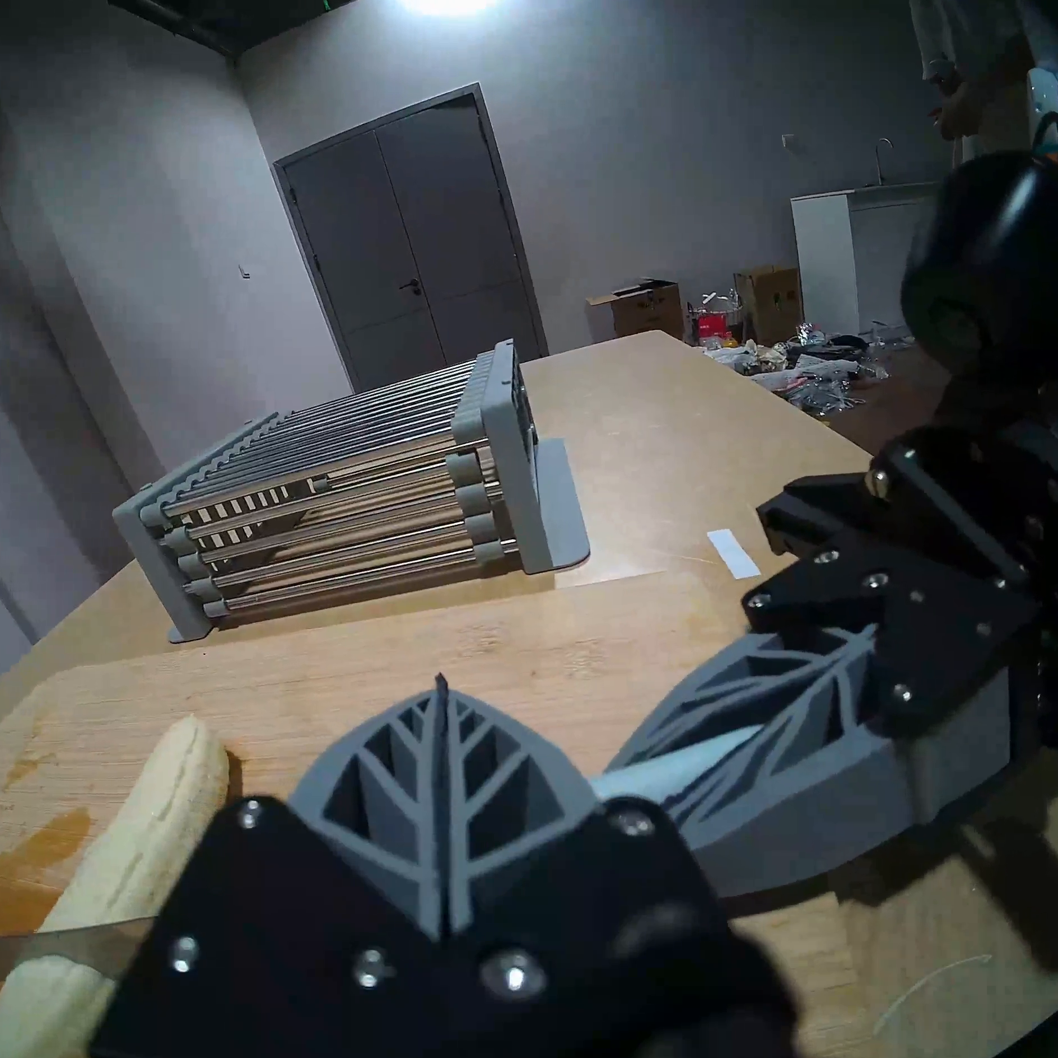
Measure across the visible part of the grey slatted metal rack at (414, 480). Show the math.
Actual span ≈ 31.6 cm
Edges: (146, 575), (564, 444)
Apparent span = sqrt((564 - 146)^2 + (575 - 444)^2) = 438 px
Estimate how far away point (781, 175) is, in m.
3.21
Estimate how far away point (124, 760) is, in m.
0.21
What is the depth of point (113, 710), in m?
0.24
